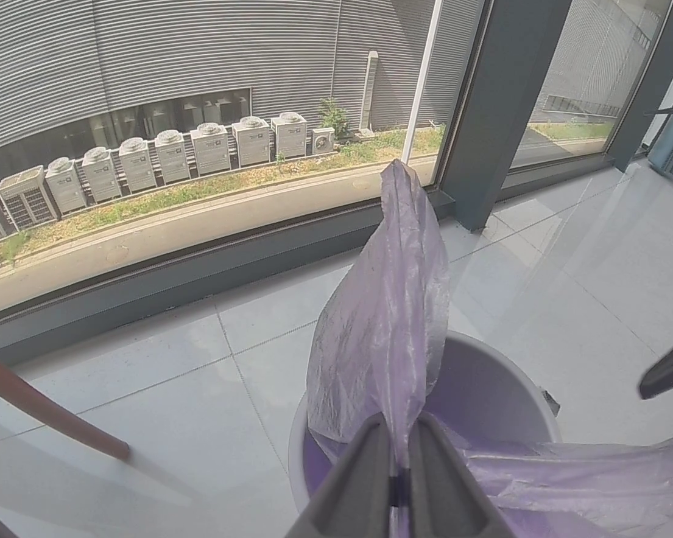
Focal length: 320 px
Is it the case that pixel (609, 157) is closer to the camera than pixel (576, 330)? no
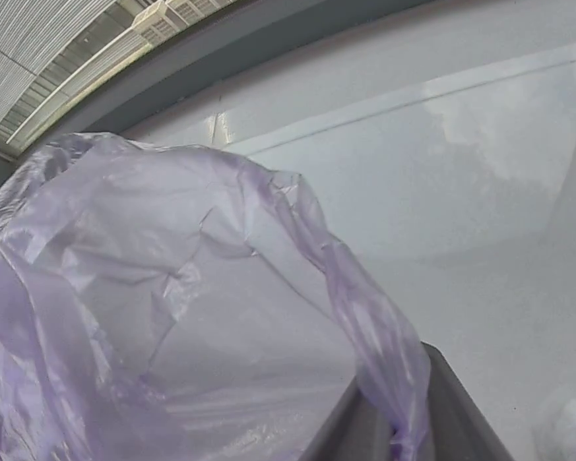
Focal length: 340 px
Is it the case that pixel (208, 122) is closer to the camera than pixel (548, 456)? no
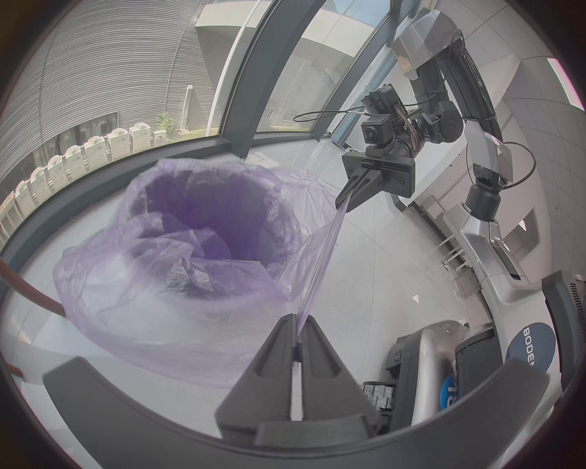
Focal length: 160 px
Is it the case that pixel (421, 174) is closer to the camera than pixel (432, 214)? yes
